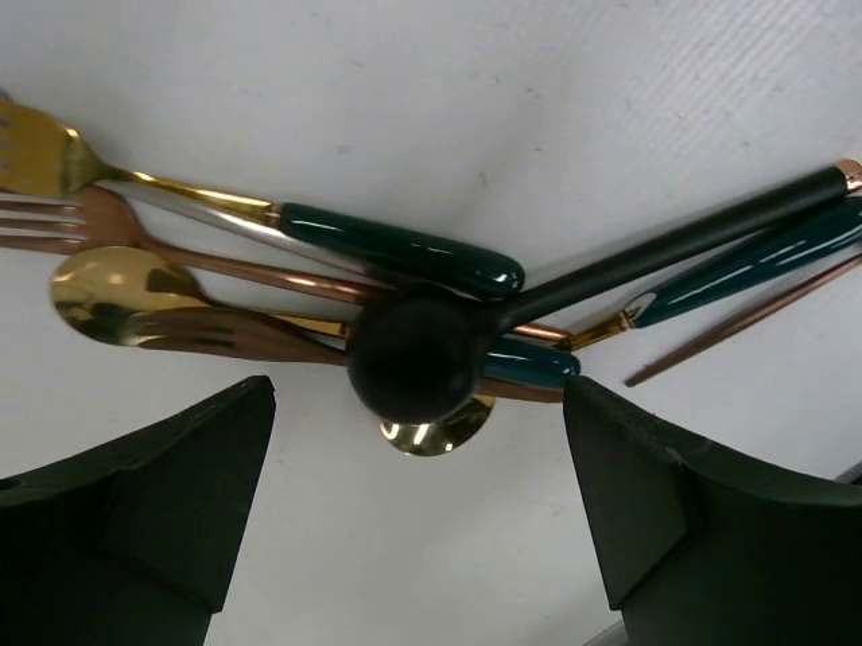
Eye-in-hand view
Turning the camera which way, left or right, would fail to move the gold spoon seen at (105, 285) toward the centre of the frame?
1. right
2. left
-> 1.
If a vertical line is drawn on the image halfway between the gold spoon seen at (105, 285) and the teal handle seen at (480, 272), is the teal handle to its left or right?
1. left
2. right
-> 2.
